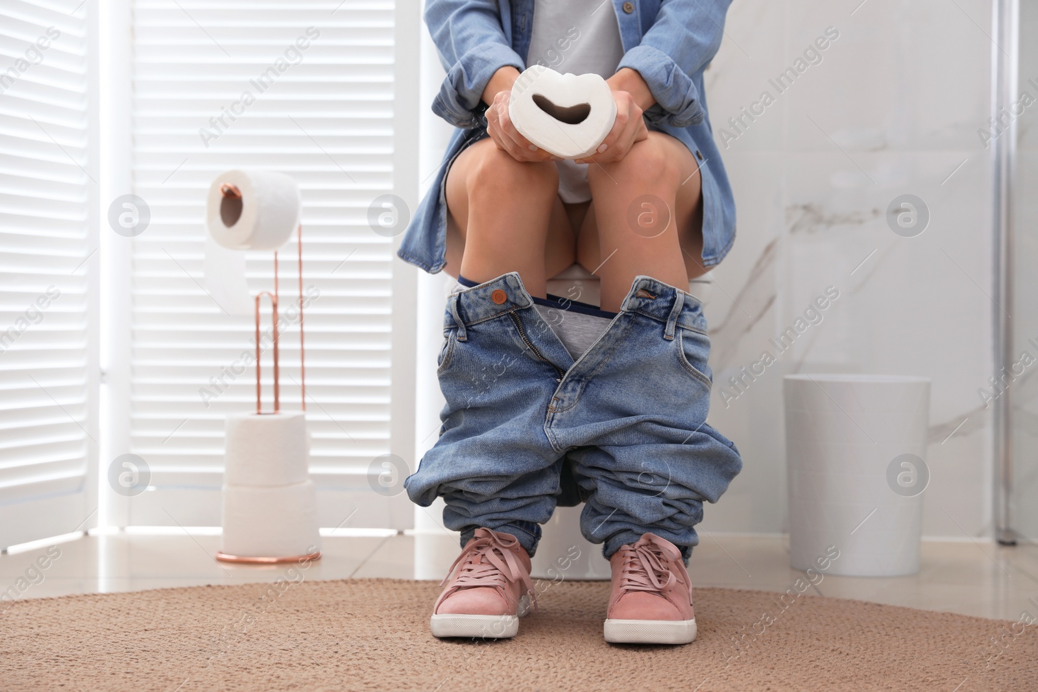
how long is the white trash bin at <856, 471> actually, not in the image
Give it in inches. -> I make the white trash bin at <856, 471> about 11.2 inches.
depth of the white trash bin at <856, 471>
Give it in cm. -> About 185.6 centimetres from the camera.
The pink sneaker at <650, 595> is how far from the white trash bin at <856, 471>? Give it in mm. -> Approximately 541 millimetres.
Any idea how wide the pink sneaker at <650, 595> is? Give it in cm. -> Close to 9.1 centimetres.
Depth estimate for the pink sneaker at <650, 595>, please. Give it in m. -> Estimated at 1.443 metres.
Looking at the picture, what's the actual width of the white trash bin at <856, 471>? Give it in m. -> 0.199 metres, roughly.
